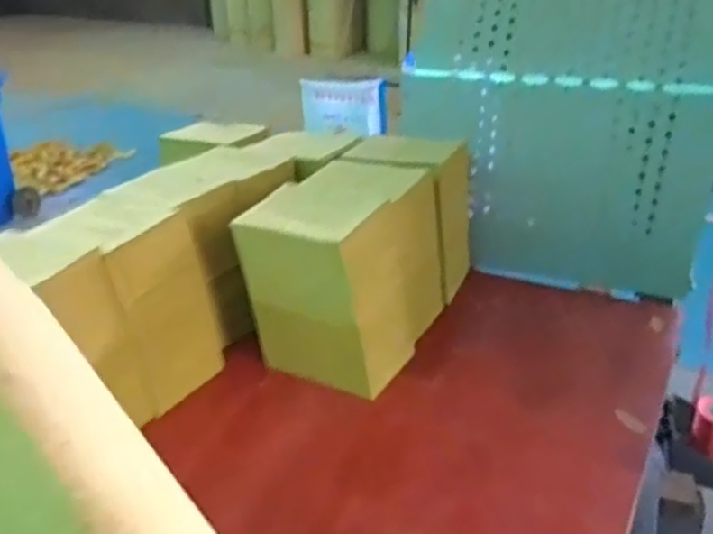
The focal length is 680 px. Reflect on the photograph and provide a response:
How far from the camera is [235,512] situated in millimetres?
662

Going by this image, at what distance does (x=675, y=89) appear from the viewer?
931mm

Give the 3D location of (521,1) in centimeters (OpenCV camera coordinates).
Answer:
(24.8, -40.0, 102.8)

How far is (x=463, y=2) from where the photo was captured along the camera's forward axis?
1088 millimetres

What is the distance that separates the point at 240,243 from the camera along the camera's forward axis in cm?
82.1

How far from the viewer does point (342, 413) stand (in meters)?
0.796

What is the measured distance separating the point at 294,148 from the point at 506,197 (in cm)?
37.2

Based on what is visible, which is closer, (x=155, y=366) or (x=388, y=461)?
(x=388, y=461)

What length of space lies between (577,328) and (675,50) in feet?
1.338

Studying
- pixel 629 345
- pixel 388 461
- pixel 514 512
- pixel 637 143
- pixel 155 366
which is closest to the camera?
pixel 514 512

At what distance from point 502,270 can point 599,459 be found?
0.521 m

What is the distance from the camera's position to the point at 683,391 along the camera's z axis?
5.335ft

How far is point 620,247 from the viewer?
1050 mm

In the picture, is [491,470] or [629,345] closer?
[491,470]

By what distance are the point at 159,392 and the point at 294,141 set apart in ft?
1.389

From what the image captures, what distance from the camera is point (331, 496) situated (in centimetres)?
68.4

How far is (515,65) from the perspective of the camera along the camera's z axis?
1.024m

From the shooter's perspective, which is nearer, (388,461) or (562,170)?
(388,461)

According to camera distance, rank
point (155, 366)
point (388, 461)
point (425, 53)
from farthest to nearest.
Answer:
point (425, 53) → point (155, 366) → point (388, 461)

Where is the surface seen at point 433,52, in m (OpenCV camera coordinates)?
(0.126, -0.351, 1.118)

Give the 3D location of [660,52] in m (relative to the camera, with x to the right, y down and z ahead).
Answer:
(0.423, -0.298, 0.953)

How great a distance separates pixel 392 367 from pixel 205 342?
241 millimetres

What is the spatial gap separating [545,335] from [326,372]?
30.2cm
